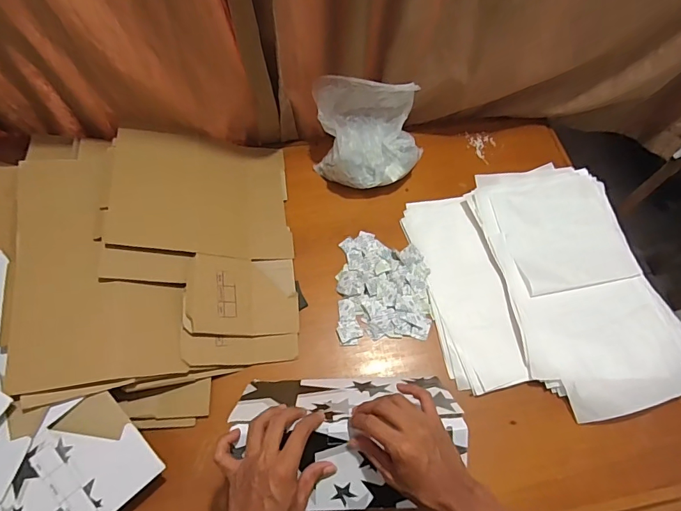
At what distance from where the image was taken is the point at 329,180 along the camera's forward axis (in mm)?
865

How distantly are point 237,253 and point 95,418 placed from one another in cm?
32.4

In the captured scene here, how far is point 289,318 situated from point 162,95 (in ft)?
1.45

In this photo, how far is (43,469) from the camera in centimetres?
55.9

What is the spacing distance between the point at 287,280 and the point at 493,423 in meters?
0.41

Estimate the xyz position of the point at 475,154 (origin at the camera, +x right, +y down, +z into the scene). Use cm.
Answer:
(29.2, -21.8, 91.3)

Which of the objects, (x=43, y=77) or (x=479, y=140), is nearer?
(x=43, y=77)

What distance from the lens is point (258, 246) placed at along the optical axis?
2.554ft

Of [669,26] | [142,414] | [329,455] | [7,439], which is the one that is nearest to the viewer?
[329,455]

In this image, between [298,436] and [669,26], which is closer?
[298,436]

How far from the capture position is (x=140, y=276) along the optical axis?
0.67 meters

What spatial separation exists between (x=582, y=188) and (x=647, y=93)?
0.35 m

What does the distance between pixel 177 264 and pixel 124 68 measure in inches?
12.44

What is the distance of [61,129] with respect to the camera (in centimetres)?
81.1

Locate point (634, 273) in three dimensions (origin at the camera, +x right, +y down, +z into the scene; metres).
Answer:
(0.534, 0.032, 0.768)

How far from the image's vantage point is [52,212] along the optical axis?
2.166 ft

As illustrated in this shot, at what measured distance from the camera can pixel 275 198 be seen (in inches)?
33.12

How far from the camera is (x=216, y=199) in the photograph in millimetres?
791

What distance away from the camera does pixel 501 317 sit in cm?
73.5

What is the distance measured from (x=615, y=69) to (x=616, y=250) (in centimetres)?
35.0

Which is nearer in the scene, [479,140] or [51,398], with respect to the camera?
[51,398]

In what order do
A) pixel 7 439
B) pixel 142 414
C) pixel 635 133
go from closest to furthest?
1. pixel 7 439
2. pixel 142 414
3. pixel 635 133

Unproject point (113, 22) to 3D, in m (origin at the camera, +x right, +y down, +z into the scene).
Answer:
(-0.320, -0.329, 0.594)
